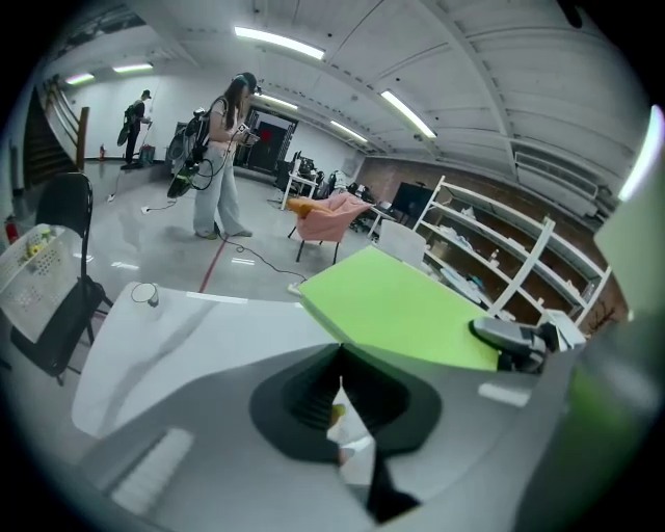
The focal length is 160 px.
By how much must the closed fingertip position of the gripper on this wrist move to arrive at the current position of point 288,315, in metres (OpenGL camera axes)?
(-0.193, -0.130, -0.440)

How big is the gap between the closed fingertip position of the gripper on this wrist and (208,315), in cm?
51.7

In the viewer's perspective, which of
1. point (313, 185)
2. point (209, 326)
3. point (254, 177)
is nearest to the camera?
point (209, 326)

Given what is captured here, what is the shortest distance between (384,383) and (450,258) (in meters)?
3.35

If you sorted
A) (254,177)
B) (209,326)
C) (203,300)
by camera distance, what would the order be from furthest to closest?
(254,177)
(203,300)
(209,326)

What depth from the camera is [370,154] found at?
5.33m

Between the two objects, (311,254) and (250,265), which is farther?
(311,254)

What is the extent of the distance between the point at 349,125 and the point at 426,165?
2536 mm

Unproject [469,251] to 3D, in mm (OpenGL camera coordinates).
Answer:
(1961, 209, -1947)

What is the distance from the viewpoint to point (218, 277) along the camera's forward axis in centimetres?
104.0

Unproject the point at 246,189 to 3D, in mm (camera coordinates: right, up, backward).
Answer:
(-2347, 1959, -3451)

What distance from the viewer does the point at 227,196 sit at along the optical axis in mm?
1319

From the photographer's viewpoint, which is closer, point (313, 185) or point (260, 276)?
point (260, 276)

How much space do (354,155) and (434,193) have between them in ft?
13.53

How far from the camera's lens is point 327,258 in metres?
2.08

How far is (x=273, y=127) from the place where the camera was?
4325 mm

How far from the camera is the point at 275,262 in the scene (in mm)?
1524

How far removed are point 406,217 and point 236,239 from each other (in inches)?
140.68

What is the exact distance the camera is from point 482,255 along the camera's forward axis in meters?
2.17

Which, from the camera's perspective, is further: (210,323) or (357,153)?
(357,153)

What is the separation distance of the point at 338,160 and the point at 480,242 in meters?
5.30

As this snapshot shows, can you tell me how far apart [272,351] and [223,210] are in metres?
1.64

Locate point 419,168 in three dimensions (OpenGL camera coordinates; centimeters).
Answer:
(220.4, 265.2, -359.5)

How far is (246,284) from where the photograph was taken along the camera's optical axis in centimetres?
112.4

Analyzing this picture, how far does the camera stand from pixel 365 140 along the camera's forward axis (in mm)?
4112

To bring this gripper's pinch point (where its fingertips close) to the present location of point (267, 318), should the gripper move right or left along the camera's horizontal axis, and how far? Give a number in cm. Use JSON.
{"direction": "left", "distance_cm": 25.2}

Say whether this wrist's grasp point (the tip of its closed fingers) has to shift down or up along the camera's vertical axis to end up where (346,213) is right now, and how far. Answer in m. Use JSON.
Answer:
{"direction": "up", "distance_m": 0.608}
